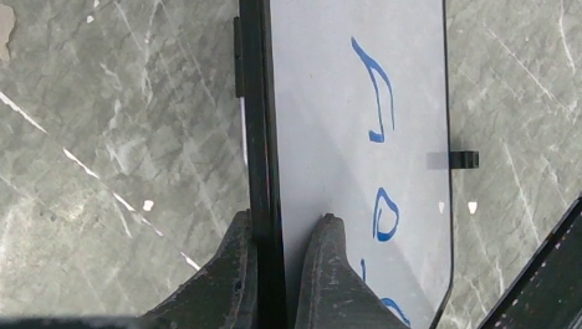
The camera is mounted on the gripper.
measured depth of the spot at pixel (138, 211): 13.7 inches
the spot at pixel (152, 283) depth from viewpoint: 13.8 inches
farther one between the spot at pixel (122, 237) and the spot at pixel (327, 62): The spot at pixel (122, 237)
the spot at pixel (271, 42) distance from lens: 4.7 inches
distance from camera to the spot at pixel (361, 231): 6.9 inches
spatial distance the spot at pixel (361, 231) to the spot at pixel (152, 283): 8.5 inches
